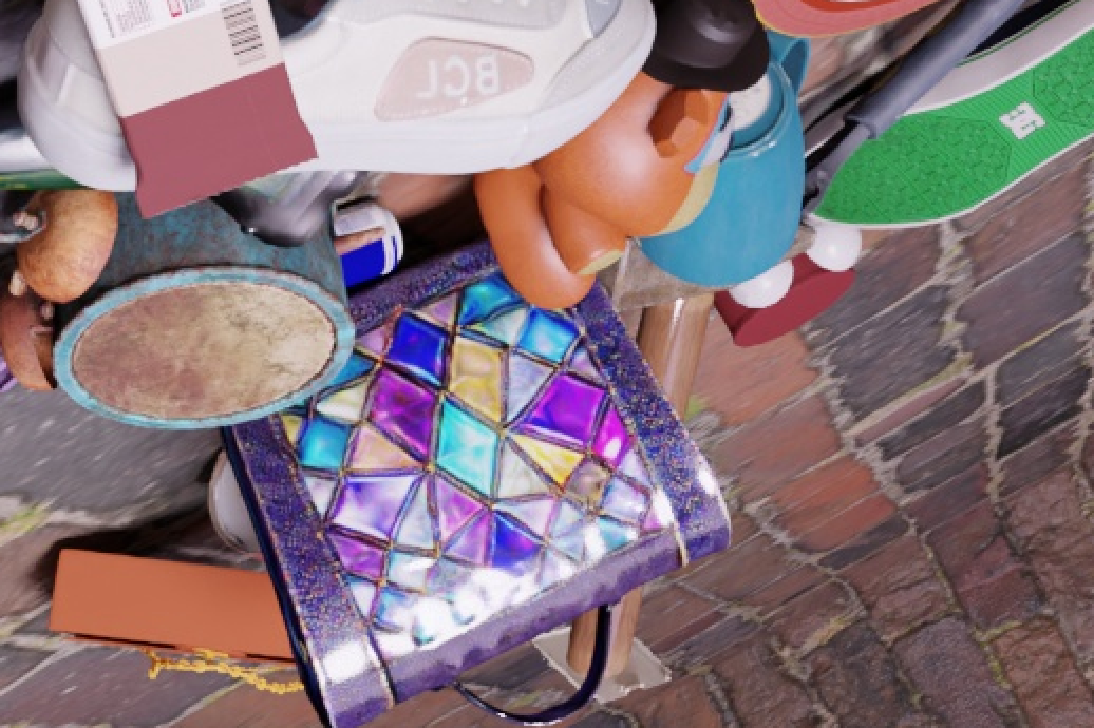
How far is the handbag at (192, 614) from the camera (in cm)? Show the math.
Endpoints: (50, 604), (288, 637)
Actual size ≈ 13.6 cm
Size in pixels = sqrt((288 - 50)^2 + (637 - 604)^2) = 240 px
Focal length ≈ 1940 px
Distance = focal length * actual size / size in pixels = 1940 * 13.6 / 240 = 109.9 cm
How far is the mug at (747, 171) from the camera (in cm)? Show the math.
Endpoints: (809, 44), (666, 274)
Actual size ≈ 12.6 cm
Size in pixels = sqrt((809 - 666)^2 + (274 - 44)^2) = 271 px
Distance = focal length * actual size / size in pixels = 1940 * 12.6 / 271 = 90.2 cm
